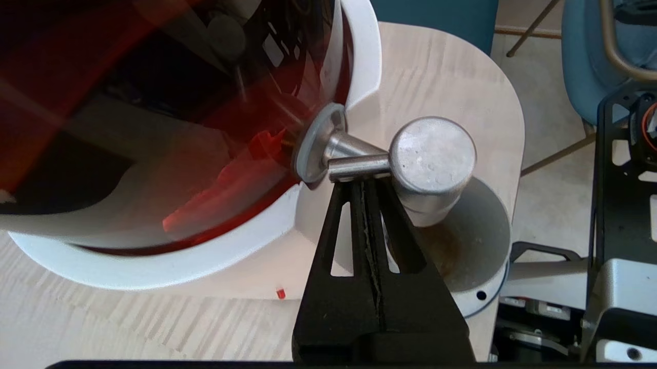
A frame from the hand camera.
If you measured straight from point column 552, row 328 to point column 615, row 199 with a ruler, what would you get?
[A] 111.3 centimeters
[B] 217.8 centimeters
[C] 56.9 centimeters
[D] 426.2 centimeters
[C]
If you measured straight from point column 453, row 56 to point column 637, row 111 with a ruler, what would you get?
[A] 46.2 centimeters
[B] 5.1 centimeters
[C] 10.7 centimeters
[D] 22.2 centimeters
[D]
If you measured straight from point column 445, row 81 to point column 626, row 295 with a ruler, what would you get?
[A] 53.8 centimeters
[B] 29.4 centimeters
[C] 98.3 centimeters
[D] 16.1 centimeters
[B]
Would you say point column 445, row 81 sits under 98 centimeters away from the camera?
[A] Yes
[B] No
[A]
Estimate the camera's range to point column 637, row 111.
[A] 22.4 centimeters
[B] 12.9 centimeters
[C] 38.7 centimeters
[C]
